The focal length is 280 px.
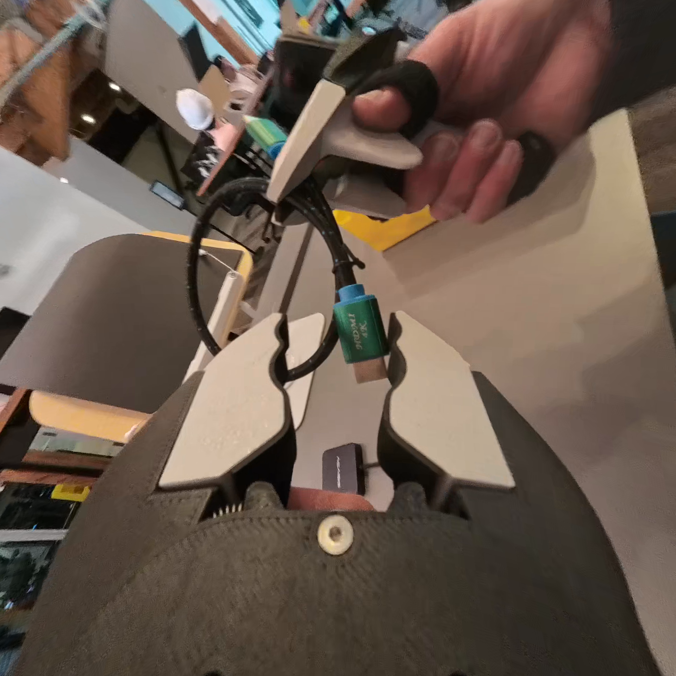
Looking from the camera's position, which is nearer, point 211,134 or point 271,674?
point 271,674

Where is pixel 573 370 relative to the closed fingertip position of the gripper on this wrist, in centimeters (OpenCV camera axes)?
(19.5, 3.7, 9.2)

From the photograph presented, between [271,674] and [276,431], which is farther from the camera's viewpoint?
[276,431]

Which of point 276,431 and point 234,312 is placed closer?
point 276,431

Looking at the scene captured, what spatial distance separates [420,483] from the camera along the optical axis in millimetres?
66

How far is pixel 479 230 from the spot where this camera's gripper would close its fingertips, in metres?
0.31

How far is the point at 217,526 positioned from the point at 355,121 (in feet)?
0.55

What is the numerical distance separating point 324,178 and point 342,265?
66 millimetres

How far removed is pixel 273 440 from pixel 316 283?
565mm

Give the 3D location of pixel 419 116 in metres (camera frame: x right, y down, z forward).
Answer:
(0.040, -0.109, 0.139)

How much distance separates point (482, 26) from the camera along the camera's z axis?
5.31 inches

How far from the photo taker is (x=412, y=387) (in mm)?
84

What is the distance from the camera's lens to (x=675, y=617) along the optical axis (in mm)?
158

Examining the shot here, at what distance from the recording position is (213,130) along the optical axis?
206.7 centimetres

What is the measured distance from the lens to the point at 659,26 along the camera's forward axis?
0.435ft

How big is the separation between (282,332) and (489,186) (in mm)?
144

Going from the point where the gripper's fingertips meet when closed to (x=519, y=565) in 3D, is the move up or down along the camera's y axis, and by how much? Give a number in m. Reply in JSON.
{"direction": "down", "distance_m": 0.047}

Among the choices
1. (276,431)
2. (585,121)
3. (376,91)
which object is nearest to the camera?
(276,431)

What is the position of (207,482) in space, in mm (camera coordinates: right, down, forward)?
(-28, 31, 61)

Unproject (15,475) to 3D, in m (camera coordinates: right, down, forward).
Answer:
(-2.101, 0.898, 1.847)

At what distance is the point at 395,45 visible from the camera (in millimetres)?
152

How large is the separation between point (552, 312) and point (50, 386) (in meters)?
0.62

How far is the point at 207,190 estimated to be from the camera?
271.5 centimetres

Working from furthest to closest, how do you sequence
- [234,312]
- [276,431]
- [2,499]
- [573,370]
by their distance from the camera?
[2,499] > [234,312] > [573,370] > [276,431]

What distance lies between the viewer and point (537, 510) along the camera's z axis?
0.06 m

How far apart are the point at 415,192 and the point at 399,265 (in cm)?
27.9

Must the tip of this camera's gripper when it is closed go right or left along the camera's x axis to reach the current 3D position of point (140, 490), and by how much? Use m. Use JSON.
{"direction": "left", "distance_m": 0.042}
